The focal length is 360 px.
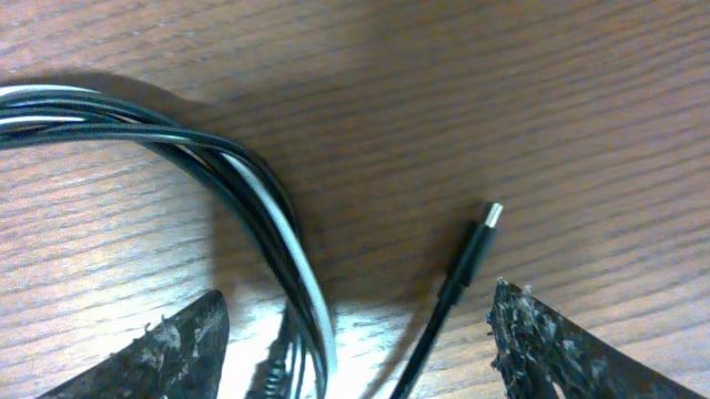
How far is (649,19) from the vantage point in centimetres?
10.5

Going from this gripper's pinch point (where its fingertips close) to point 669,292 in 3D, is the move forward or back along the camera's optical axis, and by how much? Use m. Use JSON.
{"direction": "forward", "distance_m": 0.021}

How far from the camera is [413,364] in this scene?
0.361 feet

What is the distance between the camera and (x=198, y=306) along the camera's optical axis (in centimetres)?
9.2

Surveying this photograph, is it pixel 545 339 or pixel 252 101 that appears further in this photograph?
pixel 252 101

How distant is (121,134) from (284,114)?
43 millimetres

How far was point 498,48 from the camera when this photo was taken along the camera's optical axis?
0.338 ft

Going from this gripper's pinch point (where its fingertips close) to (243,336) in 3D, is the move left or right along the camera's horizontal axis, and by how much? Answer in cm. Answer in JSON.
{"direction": "left", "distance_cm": 3.3}

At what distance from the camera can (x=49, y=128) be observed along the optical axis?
0.311 ft

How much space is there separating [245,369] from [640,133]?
141mm

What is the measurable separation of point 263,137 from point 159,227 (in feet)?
0.131

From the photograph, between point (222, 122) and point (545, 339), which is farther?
point (222, 122)

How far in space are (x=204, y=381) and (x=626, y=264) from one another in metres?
0.130

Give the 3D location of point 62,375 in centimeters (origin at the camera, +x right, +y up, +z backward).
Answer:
(-8.7, -5.3, -10.7)

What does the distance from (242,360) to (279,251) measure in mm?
38

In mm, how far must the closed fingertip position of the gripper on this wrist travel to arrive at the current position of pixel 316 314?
15

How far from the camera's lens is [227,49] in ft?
0.325

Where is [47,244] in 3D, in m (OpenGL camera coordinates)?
(-0.088, -0.013, -0.102)

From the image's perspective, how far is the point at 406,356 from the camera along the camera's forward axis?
0.370 ft

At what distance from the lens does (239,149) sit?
0.099 m

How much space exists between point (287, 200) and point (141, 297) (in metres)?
0.053

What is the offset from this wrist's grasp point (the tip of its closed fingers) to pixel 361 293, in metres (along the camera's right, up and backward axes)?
(0.003, 0.006, -0.014)

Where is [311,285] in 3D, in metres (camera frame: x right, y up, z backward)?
(-0.012, -0.025, -0.104)

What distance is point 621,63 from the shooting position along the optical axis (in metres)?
0.106
